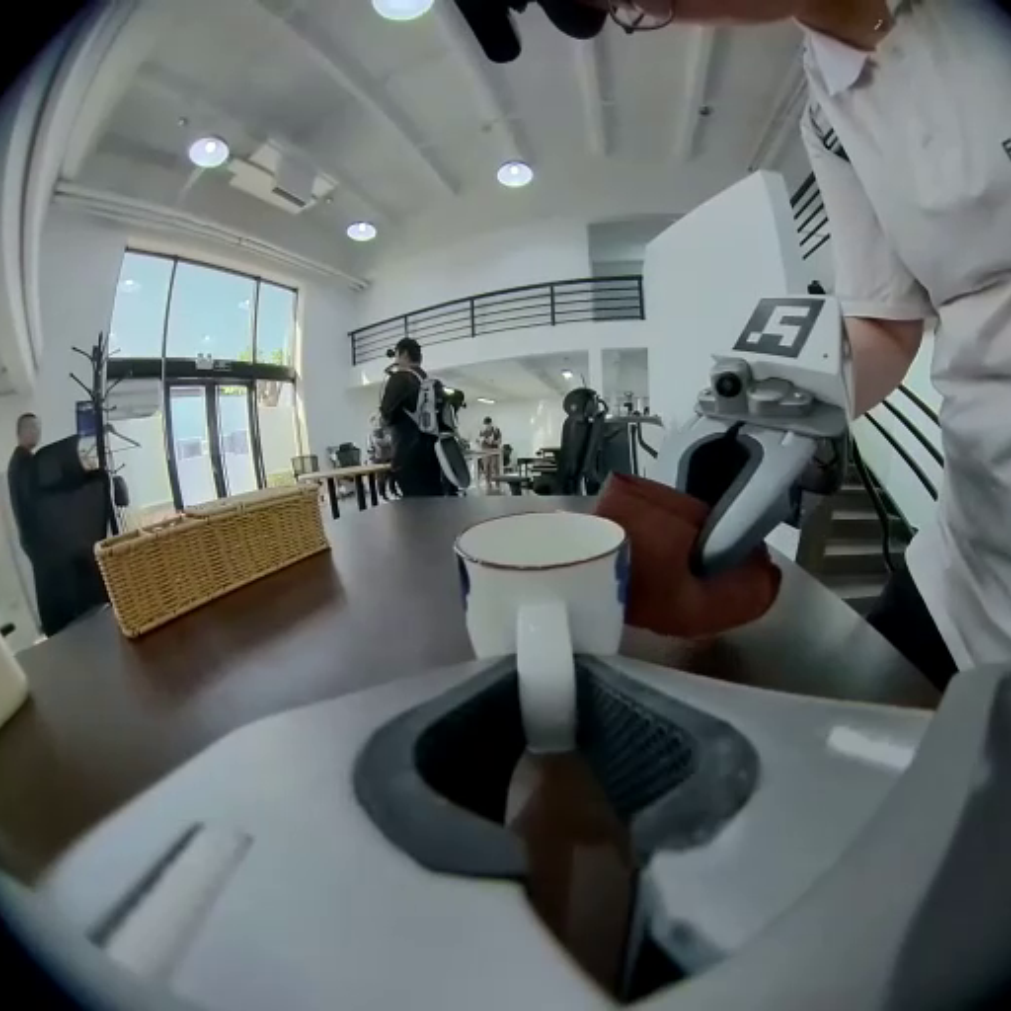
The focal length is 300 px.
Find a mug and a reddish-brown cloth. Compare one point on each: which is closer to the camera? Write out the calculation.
Mug: pixel (544, 577), depth ~ 10.8 cm
Reddish-brown cloth: pixel (670, 601), depth ~ 14.1 cm
Comparison: 10.8 < 14.1
Closer to the camera: mug
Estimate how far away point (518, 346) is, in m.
4.535
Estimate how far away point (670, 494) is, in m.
0.142
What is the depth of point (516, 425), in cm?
557.2
